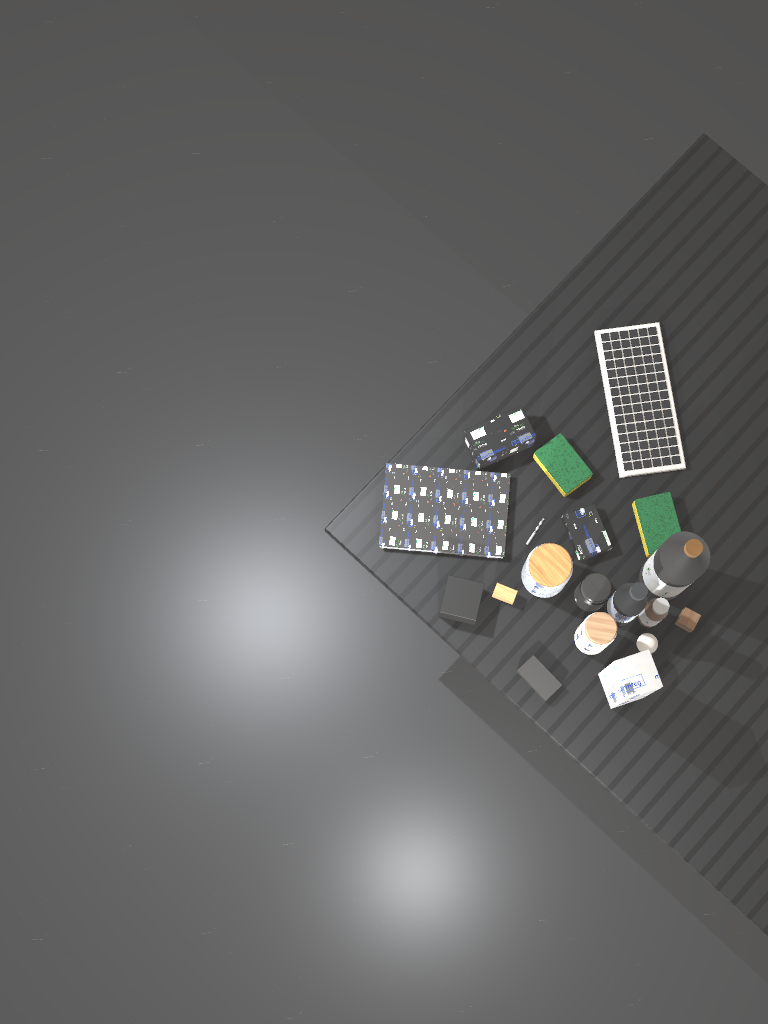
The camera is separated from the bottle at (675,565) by 2.71 metres.
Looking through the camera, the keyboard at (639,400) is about 3.02 metres away.
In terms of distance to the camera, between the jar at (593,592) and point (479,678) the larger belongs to point (479,678).
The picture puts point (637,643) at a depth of 2.91 metres.
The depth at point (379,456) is 3.94 metres.
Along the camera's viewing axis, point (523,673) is 2.90 metres out.
